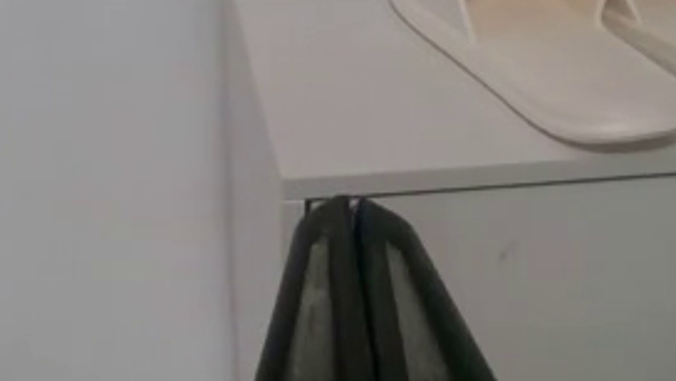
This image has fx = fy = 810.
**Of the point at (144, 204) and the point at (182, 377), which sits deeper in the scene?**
The point at (182, 377).

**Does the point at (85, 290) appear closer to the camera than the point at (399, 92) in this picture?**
No.

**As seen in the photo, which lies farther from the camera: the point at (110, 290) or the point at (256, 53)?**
The point at (110, 290).

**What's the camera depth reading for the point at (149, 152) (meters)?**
0.511 metres.

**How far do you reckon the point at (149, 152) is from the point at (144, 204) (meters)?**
0.039 metres.

